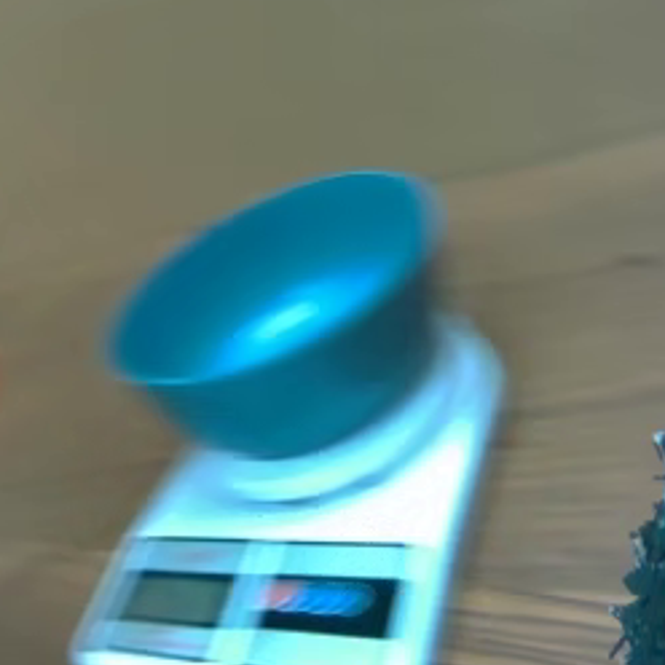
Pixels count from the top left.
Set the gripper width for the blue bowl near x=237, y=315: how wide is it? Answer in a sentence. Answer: The real width of the blue bowl near x=237, y=315 is roughly 0.131 metres.
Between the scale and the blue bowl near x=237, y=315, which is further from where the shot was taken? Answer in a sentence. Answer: Checking the blue bowl near x=237, y=315 against the scale, the farther from the camera turns out to be the blue bowl.
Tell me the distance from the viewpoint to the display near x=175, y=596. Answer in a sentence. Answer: The distance from the camera to the display near x=175, y=596 is 0.370 metres.
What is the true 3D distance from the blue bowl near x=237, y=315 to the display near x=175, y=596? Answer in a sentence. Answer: In the real scene, the blue bowl near x=237, y=315 and the display near x=175, y=596 are separated by 0.158 metres, point to point.
